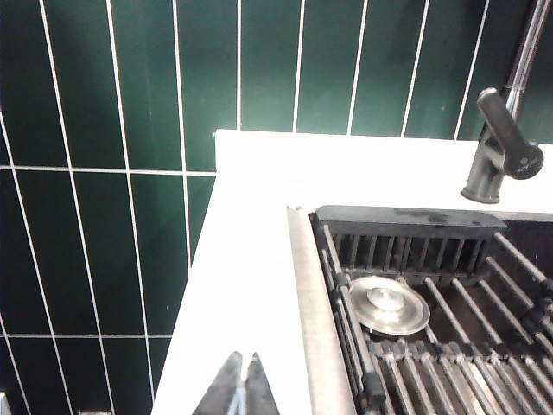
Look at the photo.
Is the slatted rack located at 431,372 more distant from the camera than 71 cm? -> No.
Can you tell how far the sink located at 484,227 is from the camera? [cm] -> Relative to the camera, the sink located at 484,227 sits at a depth of 43.5 cm.
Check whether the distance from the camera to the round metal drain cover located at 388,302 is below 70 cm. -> Yes.
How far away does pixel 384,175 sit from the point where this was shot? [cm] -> From the lens, pixel 384,175 is about 56.9 cm away.
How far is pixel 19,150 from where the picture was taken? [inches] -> The depth of pixel 19,150 is 21.1 in.
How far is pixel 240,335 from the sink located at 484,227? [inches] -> A straight line from pixel 240,335 to the sink located at 484,227 would be 12.1 in long.
